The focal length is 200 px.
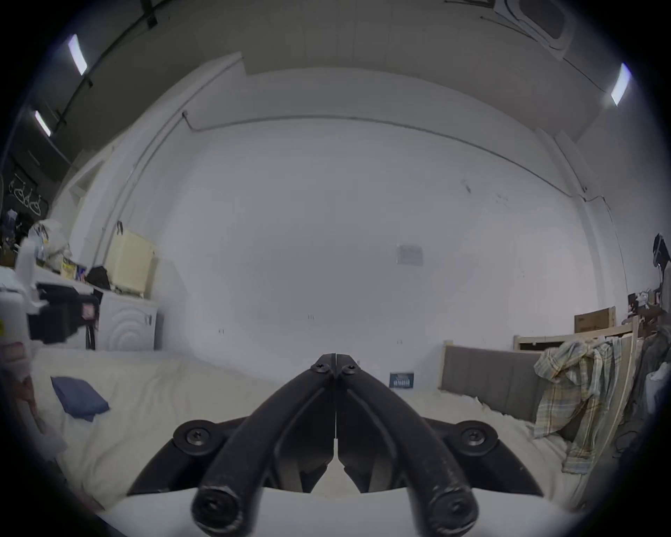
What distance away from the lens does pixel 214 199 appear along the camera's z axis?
60.63 inches

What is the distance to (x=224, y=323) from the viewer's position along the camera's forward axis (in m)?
1.23

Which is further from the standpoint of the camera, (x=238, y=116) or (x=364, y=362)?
(x=238, y=116)

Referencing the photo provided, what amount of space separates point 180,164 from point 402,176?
8.434ft

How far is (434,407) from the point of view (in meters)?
0.71

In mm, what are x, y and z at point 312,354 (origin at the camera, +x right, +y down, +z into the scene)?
(-143, 549, 1191)

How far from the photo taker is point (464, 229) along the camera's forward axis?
1.48 m

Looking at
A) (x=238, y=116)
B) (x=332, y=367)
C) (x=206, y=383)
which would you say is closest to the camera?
(x=332, y=367)

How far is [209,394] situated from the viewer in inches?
25.15

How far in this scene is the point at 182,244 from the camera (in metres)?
1.41

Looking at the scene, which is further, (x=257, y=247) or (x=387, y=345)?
(x=257, y=247)

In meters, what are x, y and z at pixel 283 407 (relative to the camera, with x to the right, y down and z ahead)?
(-0.019, 0.051, 0.060)

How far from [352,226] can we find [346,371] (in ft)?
4.68

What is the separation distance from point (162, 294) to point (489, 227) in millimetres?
3031

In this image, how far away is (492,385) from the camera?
589 millimetres

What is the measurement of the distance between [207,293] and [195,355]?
0.49m

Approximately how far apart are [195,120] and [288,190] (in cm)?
207.7

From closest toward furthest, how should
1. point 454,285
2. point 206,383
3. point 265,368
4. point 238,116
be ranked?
1. point 206,383
2. point 265,368
3. point 454,285
4. point 238,116

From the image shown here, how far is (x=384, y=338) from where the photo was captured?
122.9 cm

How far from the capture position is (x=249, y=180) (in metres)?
1.59

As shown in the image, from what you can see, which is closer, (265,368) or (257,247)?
(265,368)

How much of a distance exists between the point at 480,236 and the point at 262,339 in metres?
1.96

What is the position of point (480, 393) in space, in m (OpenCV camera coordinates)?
(0.679, 0.584, 0.640)
